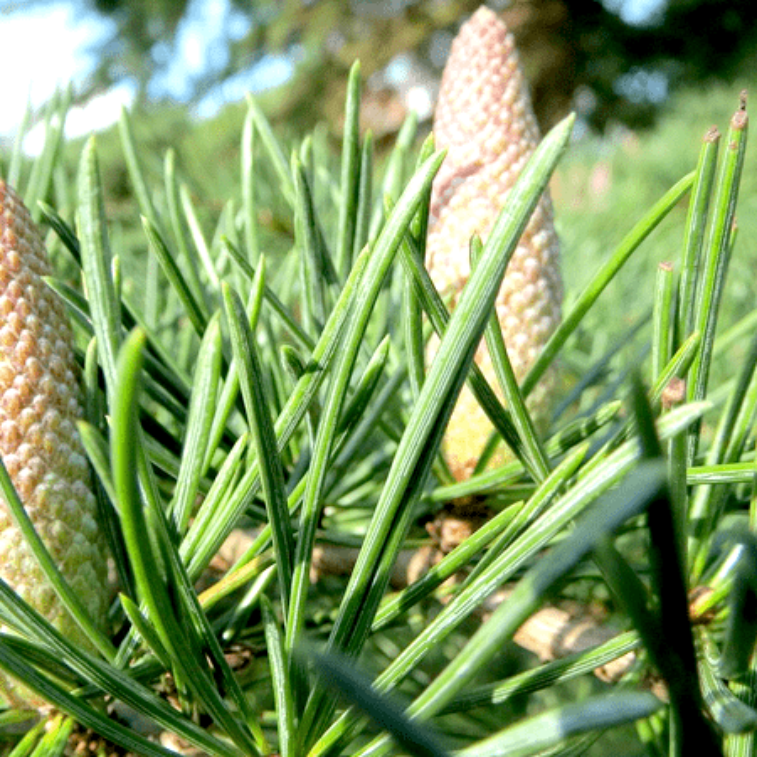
Figure out the length of the young cone at column 475, row 206. Reply in plain English.
Answer: Somewhere around 1.6 inches.
Camera distance of the young cone at column 475, row 206? Reply in plain English.
Answer: The depth is 4.4 inches.
